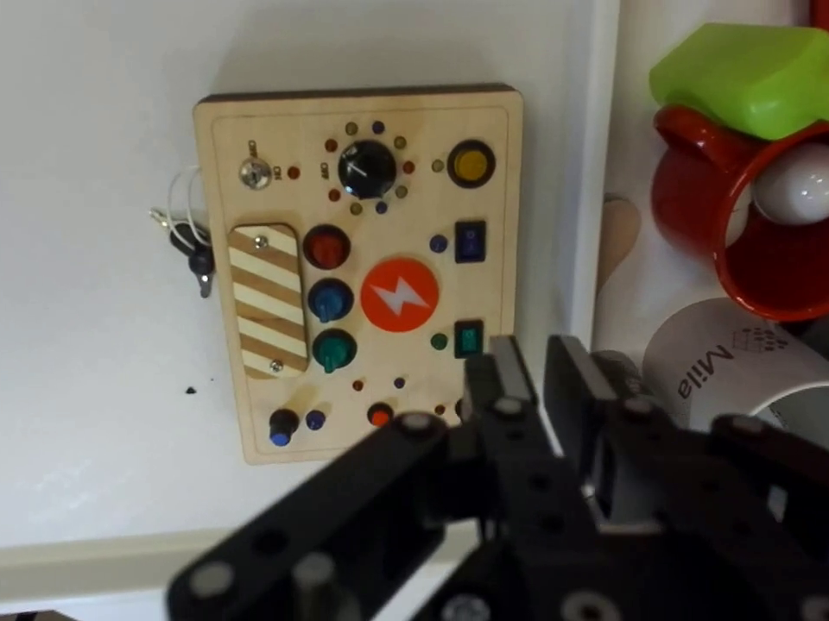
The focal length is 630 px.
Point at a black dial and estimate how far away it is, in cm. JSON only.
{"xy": [366, 168], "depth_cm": 28.5}
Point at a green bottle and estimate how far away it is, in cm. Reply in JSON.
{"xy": [752, 82], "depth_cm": 24.7}
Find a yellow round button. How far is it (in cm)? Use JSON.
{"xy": [471, 164], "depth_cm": 29.7}
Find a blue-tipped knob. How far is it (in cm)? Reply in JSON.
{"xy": [282, 429], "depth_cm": 33.1}
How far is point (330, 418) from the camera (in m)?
0.346
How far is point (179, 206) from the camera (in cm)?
32.0
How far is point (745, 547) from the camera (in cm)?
8.4
